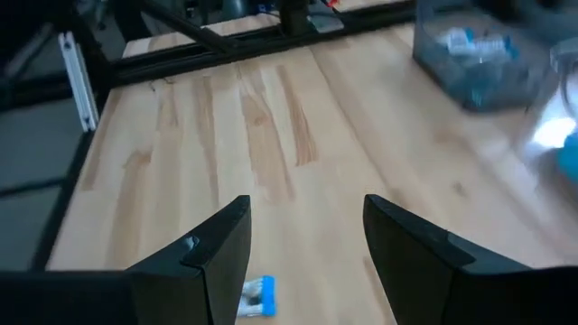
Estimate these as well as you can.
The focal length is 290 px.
<question>Would you say the surface at [282, 256] is behind the surface at [253, 118], depth-wise, from the camera's view?
Options: No | Yes</question>
<answer>No</answer>
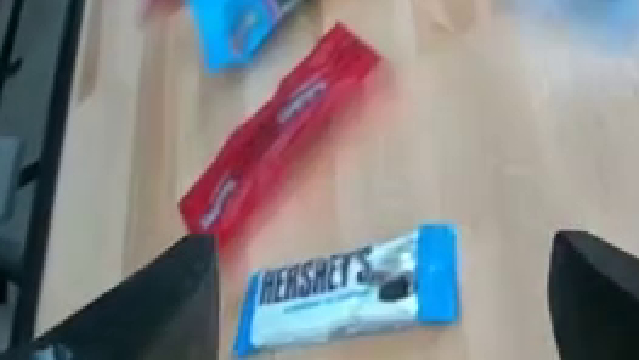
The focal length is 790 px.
<question>Would you say the surface at [584, 74] is behind the surface at [66, 113], depth-wise, from the camera's view?
Options: Yes | No</question>
<answer>No</answer>
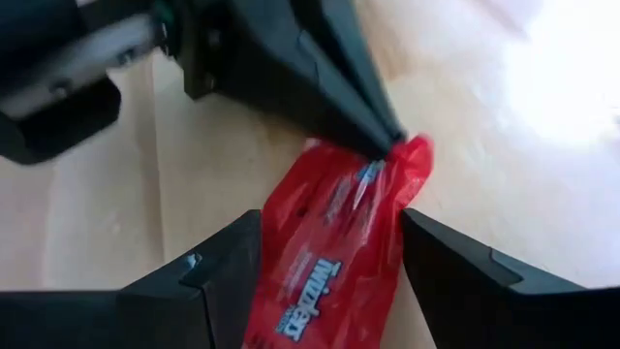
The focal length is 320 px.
<question>Would you say the surface at [482, 236] is behind the surface at [218, 132], depth-wise, from the camera's view?
Options: No | Yes</question>
<answer>No</answer>
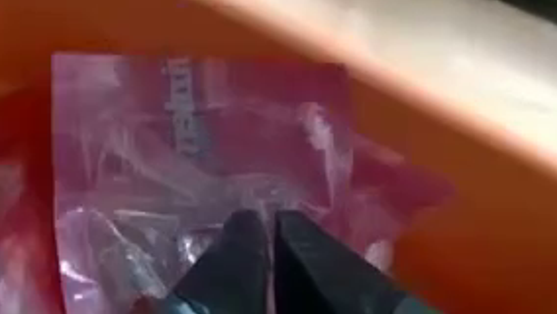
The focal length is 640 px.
<question>Would you say the surface at [487, 97] is behind the surface at [46, 181], depth-wise, from the camera's view?
Options: No | Yes</question>
<answer>Yes</answer>
